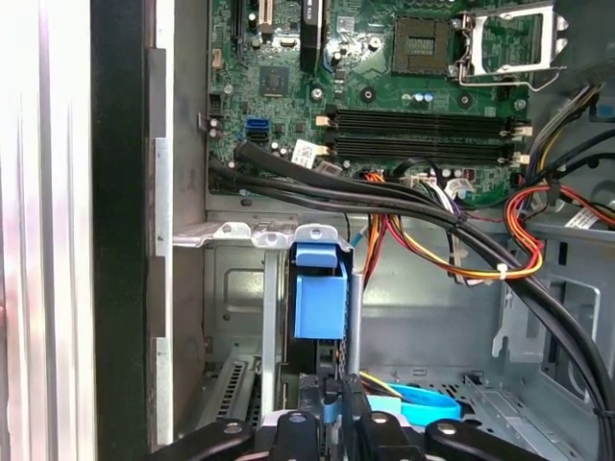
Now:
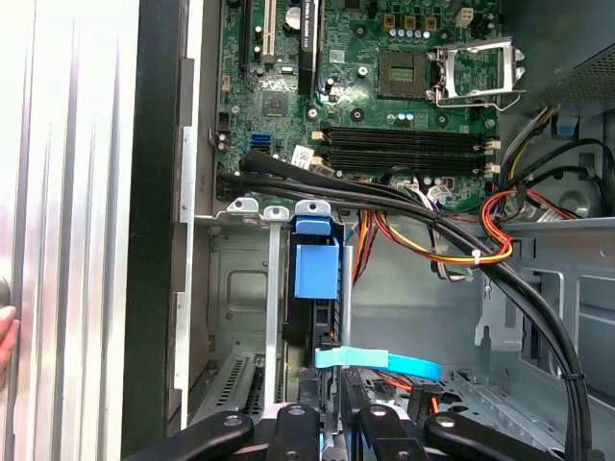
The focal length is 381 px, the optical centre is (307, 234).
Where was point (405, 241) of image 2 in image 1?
[422, 250]
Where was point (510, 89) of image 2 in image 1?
[548, 66]
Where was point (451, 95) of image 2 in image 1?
[477, 72]
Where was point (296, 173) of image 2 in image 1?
[297, 172]
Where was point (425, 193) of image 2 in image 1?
[443, 188]
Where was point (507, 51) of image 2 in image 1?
[548, 18]
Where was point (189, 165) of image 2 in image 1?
[165, 186]
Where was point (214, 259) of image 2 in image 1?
[209, 257]
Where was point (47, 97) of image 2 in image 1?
[15, 74]
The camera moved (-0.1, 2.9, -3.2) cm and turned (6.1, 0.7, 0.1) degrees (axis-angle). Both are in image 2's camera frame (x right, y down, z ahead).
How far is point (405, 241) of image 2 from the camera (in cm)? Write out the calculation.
Match in image 1: (422, 250)
Lens distortion: small
Without the rotation = (422, 250) rotated by (-6.1, -0.7, -0.1) degrees = (418, 291)
Parallax in y = 291 - 241 = 50 px
Pixels from centre = 291 - 234 = 57 px
Depth = (focal length * move down - pixels from centre * move ahead) / parallax = (381 * 2.9 - 57 * (-3.2)) / 50 = (1104.9 - (-182.4)) / 50 = 1287.3 / 50 = 25.7 cm
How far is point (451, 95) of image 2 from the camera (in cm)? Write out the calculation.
Match in image 1: (477, 72)
Lens distortion: small
Without the rotation = (477, 72) rotated by (-6.1, -0.7, -0.1) degrees = (465, 118)
Parallax in y = 118 - 95 = 23 px
Pixels from centre = 118 - 234 = -116 px
Depth = (focal length * move down - pixels from centre * move ahead) / parallax = (381 * 2.9 - (-116) * (-3.2)) / 23 = (1104.9 - 371.2) / 23 = 733.7 / 23 = 31.9 cm
